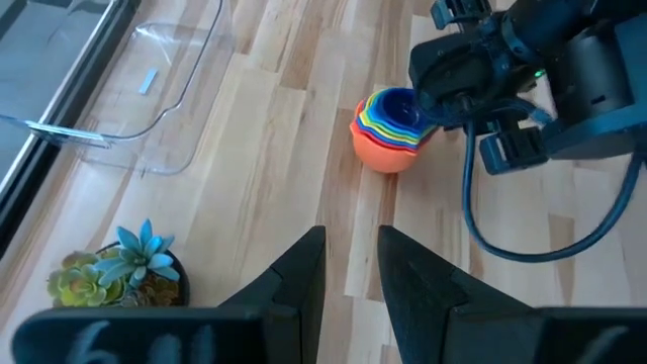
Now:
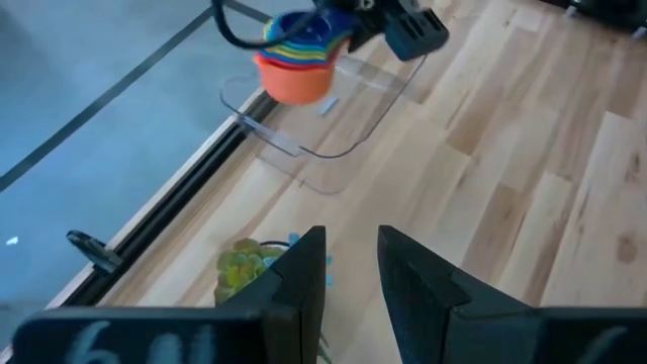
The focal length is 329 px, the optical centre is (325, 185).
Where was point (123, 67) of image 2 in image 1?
out of view
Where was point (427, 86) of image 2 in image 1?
[248, 35]
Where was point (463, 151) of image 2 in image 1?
[297, 88]
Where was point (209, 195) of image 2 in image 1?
[37, 221]
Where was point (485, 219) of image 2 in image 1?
[333, 146]
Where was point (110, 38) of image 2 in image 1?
out of view
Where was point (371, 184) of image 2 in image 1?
[216, 149]
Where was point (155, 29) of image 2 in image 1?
out of view
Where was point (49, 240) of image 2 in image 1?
out of view
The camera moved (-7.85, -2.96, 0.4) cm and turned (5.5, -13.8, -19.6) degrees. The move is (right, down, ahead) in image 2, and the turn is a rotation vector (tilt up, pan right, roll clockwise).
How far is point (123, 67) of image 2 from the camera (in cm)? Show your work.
Match in image 1: out of view, so can't triangulate
Depth ≈ 181.0 cm
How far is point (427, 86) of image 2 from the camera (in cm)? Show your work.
Match in image 1: (248, 35)
Lens distortion: small
With the camera's turn undone = (248, 35) rotated by (-5.5, 13.8, 19.6) degrees = (375, 69)
Disparity in x = 375 − 427 = -52 px
Pixels from centre = 375 − 325 = 50 px
Depth = (focal length × move right − pixels from centre × move ahead) ÷ disparity = (329 × (-7.85) − 50 × 0.4) ÷ (-52) = (-2582.65 − 20) ÷ (-52) = -2602.65 ÷ (-52) = 50.1 cm
